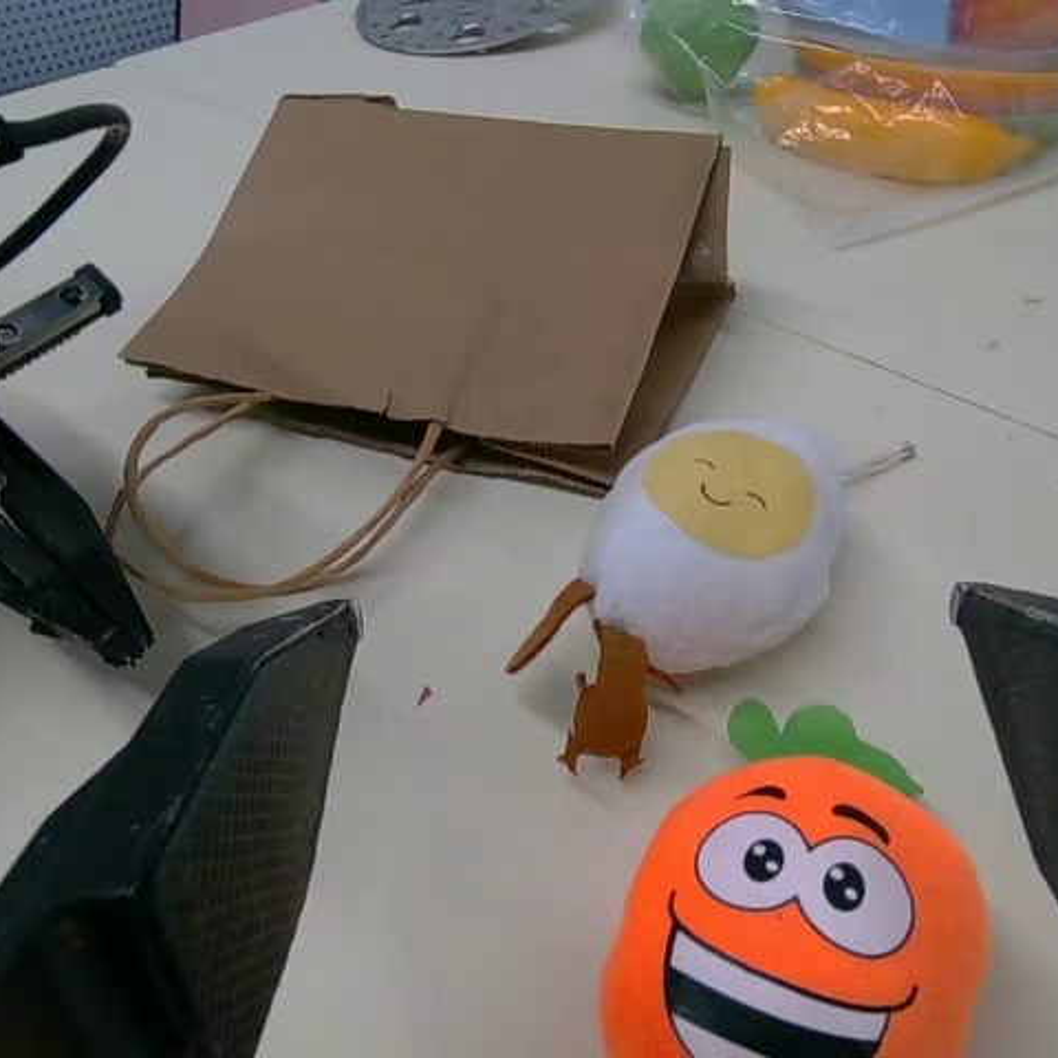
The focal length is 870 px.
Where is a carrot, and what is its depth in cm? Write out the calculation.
Pixel: (801, 915)
Endpoints: (635, 879), (977, 879)
Apparent size = 977 - 635 = 342 px
Actual size ~ 6.6 cm
Distance = focal length * actual size / apparent size = 870 * 6.6 / 342 = 16.8 cm
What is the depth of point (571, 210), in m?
0.330
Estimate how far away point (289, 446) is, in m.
0.321
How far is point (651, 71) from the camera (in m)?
0.598
